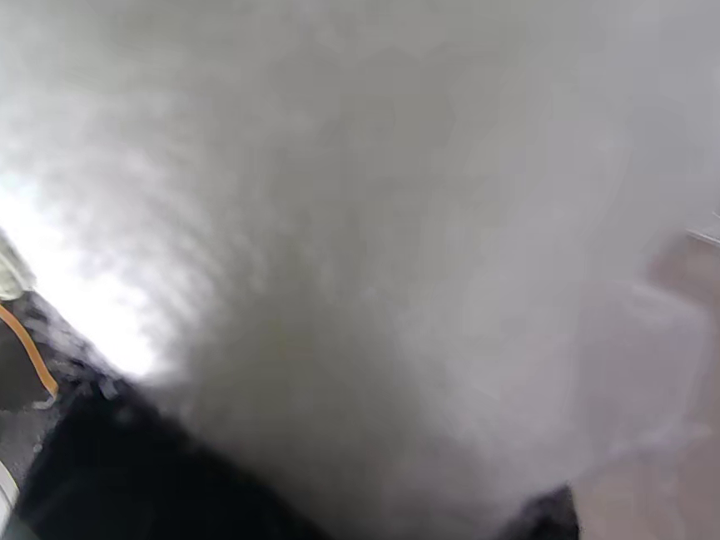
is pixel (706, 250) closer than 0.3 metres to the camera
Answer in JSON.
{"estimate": false}
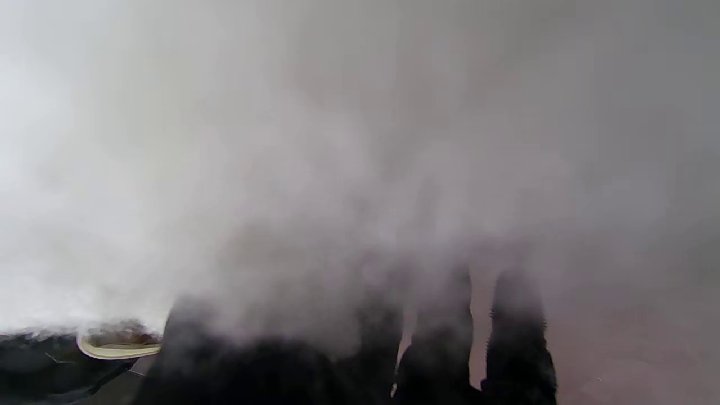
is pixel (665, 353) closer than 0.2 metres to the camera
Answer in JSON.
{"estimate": false}
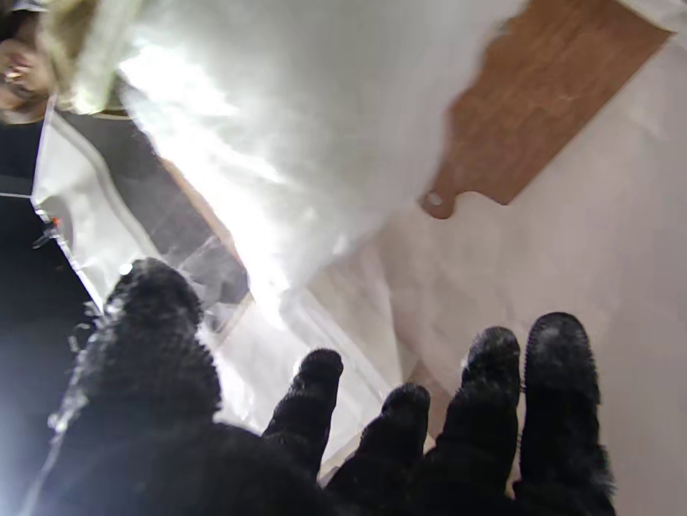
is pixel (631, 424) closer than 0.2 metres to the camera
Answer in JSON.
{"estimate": false}
